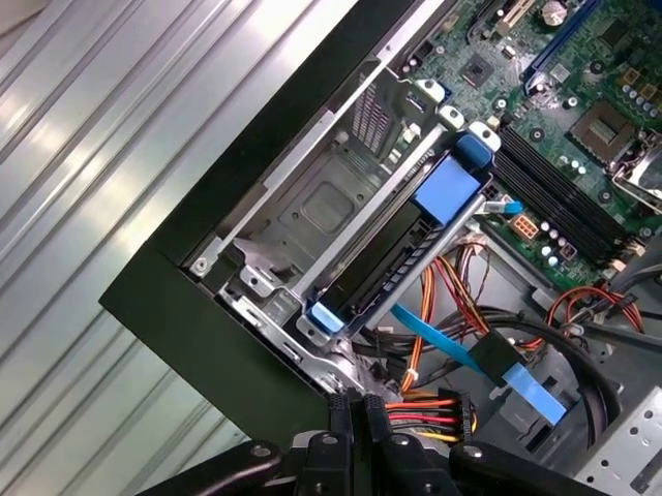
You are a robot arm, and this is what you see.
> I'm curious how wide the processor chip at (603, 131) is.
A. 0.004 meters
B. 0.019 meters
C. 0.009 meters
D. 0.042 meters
D.
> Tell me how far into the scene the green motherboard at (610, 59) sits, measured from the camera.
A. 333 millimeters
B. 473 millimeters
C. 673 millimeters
A.
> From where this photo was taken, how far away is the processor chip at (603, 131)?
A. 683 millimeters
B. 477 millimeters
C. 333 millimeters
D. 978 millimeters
C.
